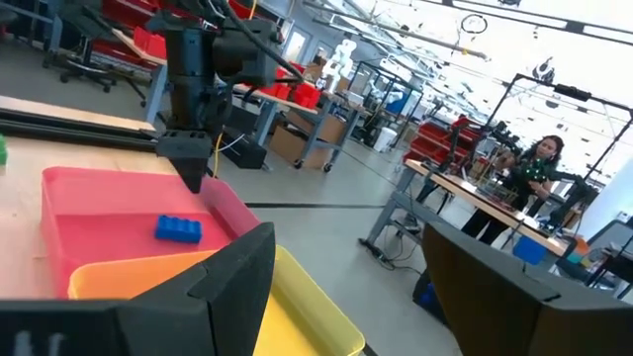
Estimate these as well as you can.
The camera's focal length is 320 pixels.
Along the approach vector, what's the offset from the TCP to the blue block near (x=176, y=228)?
~0.309 m

Determine the left-right offset of the blue block near (x=176, y=228) from the fingertips.
left: 0.215 m

